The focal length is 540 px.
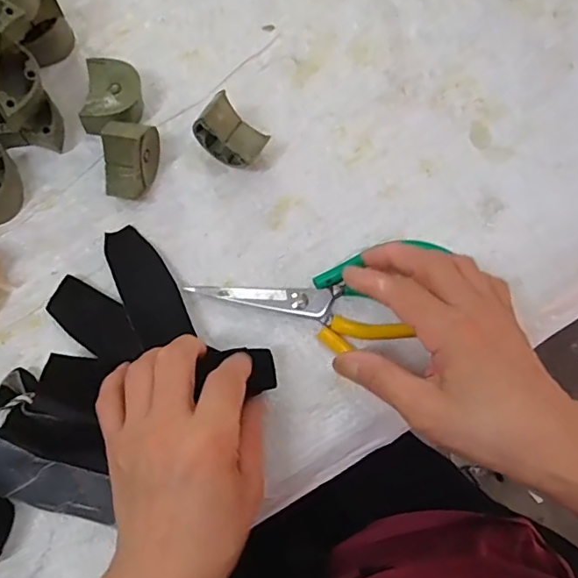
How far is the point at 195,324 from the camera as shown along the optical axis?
0.359 m

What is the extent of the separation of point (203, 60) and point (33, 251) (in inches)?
7.47

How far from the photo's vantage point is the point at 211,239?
1.234 feet

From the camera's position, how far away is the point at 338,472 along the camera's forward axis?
348 millimetres

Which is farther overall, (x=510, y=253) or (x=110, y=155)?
(x=510, y=253)

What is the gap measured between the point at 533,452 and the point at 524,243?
6.57 inches

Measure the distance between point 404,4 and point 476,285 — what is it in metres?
0.230

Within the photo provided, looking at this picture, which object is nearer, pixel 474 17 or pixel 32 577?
pixel 32 577

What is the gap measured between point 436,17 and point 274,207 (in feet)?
0.606

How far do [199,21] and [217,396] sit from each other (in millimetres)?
297

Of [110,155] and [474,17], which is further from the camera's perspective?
[474,17]

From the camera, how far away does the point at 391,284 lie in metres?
0.314

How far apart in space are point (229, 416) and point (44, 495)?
0.140 metres

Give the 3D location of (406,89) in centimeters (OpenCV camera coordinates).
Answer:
(8.2, -14.4, 41.9)

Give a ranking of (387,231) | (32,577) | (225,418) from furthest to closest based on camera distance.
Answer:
(387,231), (32,577), (225,418)

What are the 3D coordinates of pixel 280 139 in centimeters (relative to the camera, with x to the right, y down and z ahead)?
(-0.9, -10.6, 40.0)

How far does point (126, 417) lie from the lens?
0.888 ft

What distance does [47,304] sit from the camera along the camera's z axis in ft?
1.129

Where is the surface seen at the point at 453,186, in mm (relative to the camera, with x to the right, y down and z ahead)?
(113, -70, 405)

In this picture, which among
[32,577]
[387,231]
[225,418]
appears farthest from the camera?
[387,231]

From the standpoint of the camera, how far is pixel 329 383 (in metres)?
0.355

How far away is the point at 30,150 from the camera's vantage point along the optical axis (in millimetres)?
376

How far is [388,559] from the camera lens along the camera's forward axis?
0.363 metres
